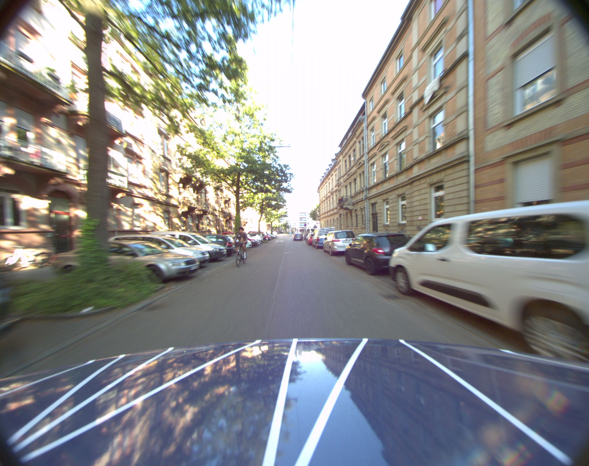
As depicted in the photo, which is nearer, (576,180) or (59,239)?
(576,180)

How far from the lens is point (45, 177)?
9.70 metres

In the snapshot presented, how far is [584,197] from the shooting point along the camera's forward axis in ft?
18.4

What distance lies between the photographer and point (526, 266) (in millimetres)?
2399

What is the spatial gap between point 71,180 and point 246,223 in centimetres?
4485

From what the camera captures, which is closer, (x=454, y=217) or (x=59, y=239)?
(x=454, y=217)

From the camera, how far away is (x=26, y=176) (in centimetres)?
938

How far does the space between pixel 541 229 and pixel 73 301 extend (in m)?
7.90

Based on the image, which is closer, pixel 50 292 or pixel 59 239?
pixel 50 292

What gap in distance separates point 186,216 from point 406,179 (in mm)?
22586

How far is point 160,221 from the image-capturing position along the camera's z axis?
62.3ft

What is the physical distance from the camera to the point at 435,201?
11501 mm

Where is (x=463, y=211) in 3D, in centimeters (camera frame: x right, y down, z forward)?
(754, -105, 931)

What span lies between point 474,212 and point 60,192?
66.1ft

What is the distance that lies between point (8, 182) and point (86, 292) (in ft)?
30.1

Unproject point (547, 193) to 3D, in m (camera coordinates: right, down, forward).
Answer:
(7.93, -1.31, 6.52)

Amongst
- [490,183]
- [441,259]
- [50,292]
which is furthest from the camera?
[490,183]

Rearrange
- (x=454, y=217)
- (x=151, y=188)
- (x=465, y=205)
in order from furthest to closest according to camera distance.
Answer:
1. (x=151, y=188)
2. (x=454, y=217)
3. (x=465, y=205)

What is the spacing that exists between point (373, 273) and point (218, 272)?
22.2 ft

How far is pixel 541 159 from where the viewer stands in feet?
21.6

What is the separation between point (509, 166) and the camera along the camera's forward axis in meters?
7.40

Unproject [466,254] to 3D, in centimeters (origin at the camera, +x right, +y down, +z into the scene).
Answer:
(262, 29, 317)

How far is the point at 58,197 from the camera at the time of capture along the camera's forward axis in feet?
35.8
